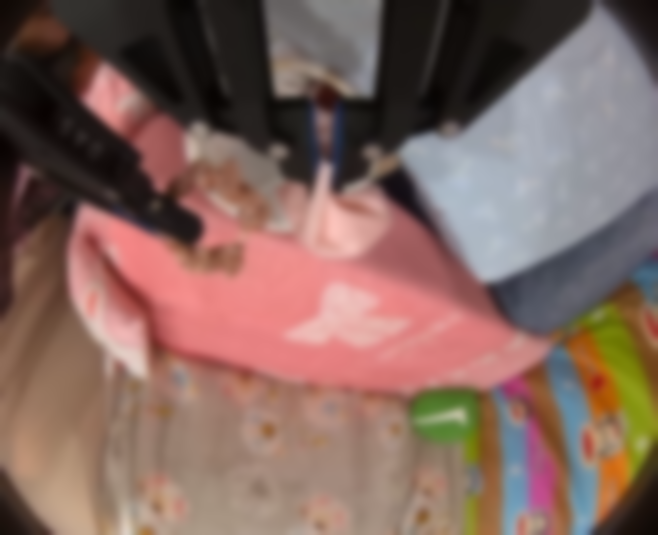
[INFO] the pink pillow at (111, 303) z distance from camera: 0.44 m.
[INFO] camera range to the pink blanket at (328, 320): 0.54 m.
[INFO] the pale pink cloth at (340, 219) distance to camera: 0.11 m.
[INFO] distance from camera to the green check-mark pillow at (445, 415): 0.93 m.
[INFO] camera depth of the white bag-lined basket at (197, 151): 0.28 m.
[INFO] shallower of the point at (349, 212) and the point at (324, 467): The point at (349, 212).
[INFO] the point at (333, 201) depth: 0.10 m.
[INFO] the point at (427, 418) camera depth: 0.97 m.
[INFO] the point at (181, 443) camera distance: 0.58 m.
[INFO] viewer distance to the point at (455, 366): 0.73 m.
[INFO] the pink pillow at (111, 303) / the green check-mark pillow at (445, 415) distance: 1.32 m.
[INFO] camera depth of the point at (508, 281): 0.65 m.
